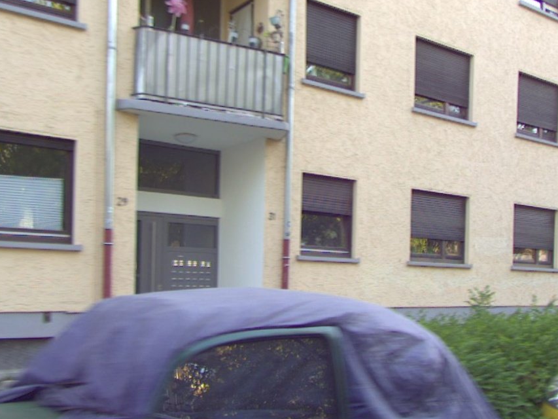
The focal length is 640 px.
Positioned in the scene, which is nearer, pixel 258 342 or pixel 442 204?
pixel 258 342

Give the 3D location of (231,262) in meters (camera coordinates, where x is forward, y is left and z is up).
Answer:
(10.60, 0.79, -0.84)

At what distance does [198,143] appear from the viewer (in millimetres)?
10932

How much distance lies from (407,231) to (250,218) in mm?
3540

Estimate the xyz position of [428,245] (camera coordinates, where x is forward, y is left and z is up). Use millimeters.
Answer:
(12952, -2962, -705)

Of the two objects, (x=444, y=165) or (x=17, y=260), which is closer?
(x=17, y=260)

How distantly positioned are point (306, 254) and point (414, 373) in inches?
304

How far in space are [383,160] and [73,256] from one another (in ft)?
19.5

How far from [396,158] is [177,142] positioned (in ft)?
13.1

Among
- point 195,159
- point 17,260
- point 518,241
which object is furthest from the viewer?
point 518,241

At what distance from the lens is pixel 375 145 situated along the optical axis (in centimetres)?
1168

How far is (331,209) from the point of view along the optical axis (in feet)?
36.5

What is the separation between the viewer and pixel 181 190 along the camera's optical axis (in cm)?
1070

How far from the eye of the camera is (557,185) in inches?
598

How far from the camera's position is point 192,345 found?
87.8 inches

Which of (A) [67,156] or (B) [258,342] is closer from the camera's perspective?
(B) [258,342]

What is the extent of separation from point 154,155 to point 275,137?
294 cm

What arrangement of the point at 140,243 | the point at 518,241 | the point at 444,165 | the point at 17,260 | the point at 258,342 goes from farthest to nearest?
the point at 518,241
the point at 444,165
the point at 140,243
the point at 17,260
the point at 258,342

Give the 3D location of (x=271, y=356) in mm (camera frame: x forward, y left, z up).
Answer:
(2432, 31, -543)

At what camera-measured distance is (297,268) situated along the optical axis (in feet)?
34.3

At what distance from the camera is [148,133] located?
1017 centimetres

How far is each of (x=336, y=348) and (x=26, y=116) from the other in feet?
21.7

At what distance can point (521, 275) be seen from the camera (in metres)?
14.2
